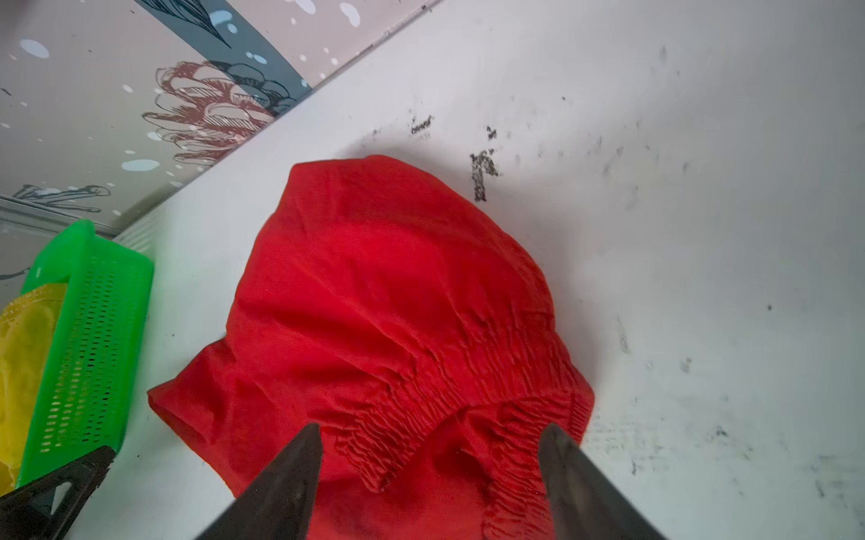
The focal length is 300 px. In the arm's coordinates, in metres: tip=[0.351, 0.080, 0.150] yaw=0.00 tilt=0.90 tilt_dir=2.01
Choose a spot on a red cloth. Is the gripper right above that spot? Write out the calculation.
Red cloth: pixel (392, 336)
Where the gripper would land: (510, 406)
Gap right in the picture ≈ -0.069 m
Gap up in the picture ≈ 0.040 m
Picture right, in the arm's axes = (cos(yaw), sin(yaw)) = (cos(0.00), sin(0.00)) = (1.000, 0.000)
Picture up, in the arm's axes = (-sin(yaw), cos(yaw)) = (0.000, 1.000)
Move = gap right × picture right + gap up × picture up = -0.069 × (1.000, 0.000) + 0.040 × (0.000, 1.000) = (-0.069, 0.040) m
New position = tip + move = (0.351, 0.080) + (-0.069, 0.040) = (0.282, 0.120) m
Length of the move = √((-0.069)² + 0.040²) = 0.080 m
Lined up (within 0.02 m)? 0.080 ≥ 0.02, so no
